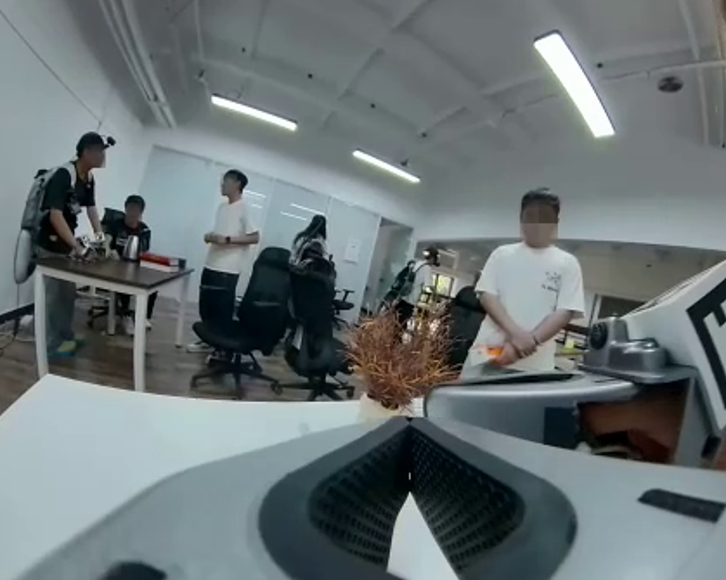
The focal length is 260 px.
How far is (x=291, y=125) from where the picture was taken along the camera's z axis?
10.938 feet

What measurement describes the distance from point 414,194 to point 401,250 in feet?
4.49

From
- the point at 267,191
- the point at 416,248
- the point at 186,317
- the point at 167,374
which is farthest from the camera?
the point at 416,248

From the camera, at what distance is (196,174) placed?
3.93m

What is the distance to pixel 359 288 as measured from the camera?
5522 millimetres

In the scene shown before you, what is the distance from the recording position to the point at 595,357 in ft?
0.44

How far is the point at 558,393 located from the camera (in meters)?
0.10

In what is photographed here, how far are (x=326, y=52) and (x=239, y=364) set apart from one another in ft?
12.57

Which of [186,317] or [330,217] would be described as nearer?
[186,317]

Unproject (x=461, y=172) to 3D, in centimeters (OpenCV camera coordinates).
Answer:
(195.5, -243.4, 481.6)

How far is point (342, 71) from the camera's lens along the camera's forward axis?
315.1 cm

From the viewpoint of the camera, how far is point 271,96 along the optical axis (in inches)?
150.41

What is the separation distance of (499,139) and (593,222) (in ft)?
6.85

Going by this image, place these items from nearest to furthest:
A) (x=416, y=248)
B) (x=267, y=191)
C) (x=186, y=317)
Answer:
(x=186, y=317) → (x=267, y=191) → (x=416, y=248)

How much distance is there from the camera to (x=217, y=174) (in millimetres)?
4085

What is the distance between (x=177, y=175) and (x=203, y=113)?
1176 millimetres

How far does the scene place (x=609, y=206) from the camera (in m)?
2.40

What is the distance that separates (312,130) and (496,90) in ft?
11.18

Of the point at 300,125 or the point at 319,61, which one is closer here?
the point at 319,61

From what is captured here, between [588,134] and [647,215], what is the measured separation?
4.920 feet

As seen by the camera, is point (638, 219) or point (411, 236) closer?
point (638, 219)

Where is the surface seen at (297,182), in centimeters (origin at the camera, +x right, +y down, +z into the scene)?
(-125.6, -198.4, 469.9)

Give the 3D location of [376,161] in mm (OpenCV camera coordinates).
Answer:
(179, -2056, 3957)
